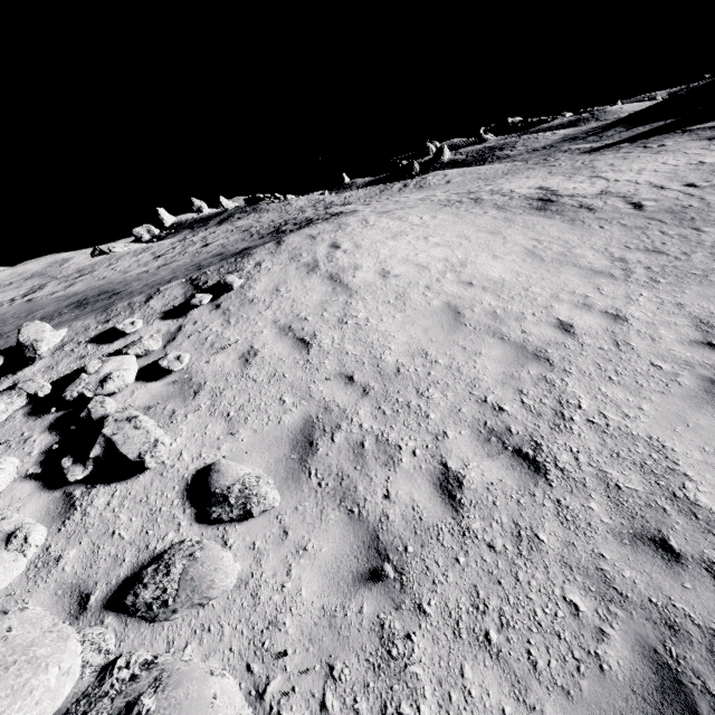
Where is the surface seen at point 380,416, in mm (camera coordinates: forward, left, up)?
(5262, -337, -863)

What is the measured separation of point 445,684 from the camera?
2.96 m

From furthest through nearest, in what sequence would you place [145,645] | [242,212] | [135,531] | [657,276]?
[242,212], [657,276], [135,531], [145,645]

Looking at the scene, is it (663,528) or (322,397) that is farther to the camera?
(322,397)

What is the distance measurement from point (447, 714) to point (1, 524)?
5.15m

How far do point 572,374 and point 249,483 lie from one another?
499 centimetres

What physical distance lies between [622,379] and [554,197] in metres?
14.0

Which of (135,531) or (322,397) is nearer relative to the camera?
(135,531)

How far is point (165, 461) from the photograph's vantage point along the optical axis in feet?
16.3

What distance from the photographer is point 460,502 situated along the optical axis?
413 cm

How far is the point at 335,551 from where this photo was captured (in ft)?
12.7

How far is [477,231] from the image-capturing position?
470 inches

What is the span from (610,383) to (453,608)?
402cm

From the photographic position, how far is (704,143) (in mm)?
20797

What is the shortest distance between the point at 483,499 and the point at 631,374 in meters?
3.34

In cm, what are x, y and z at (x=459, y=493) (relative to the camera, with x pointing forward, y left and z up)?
(421, -120, -160)

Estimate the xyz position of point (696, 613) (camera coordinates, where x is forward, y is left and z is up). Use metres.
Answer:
(3.06, -2.90, -2.20)

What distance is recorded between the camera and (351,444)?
16.2ft

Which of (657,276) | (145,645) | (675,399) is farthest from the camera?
(657,276)

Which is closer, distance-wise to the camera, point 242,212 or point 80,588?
point 80,588

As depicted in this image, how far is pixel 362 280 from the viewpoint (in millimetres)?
8766

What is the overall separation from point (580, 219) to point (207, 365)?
1275cm

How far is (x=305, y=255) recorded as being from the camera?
1037cm
